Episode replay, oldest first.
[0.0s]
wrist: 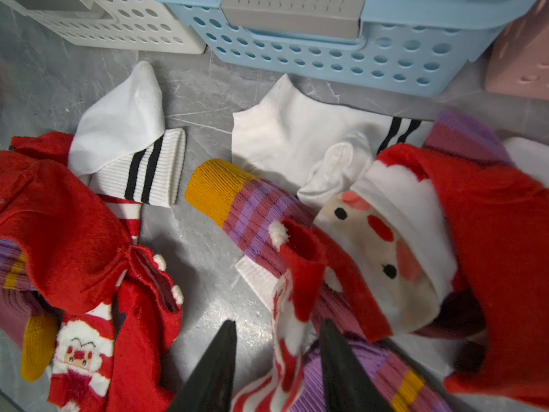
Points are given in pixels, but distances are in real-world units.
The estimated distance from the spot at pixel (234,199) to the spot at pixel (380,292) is eleven centimetres.
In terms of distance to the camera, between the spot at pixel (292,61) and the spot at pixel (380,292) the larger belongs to the spot at pixel (292,61).
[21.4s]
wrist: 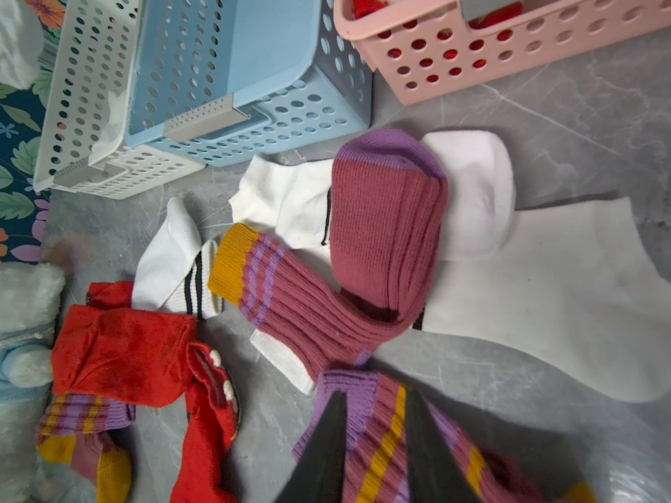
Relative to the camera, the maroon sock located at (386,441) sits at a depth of eighteen centimetres.
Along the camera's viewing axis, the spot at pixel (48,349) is forty-six centimetres out.
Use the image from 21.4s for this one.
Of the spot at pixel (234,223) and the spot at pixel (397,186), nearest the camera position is the spot at pixel (397,186).
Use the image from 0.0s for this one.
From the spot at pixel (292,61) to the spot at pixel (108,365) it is thirty centimetres.
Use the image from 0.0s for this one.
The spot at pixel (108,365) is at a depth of twenty-two centimetres.
